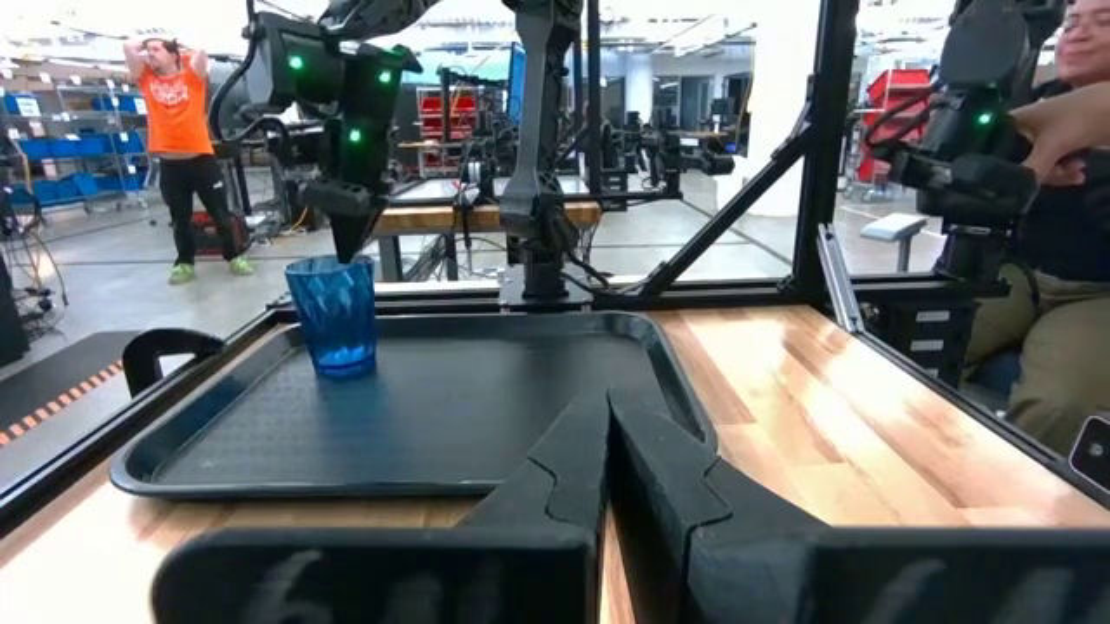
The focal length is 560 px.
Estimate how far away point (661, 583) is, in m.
0.070
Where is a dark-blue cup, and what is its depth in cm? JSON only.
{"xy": [330, 285], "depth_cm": 56.4}
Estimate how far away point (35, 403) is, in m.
2.357
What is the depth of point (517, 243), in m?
0.761
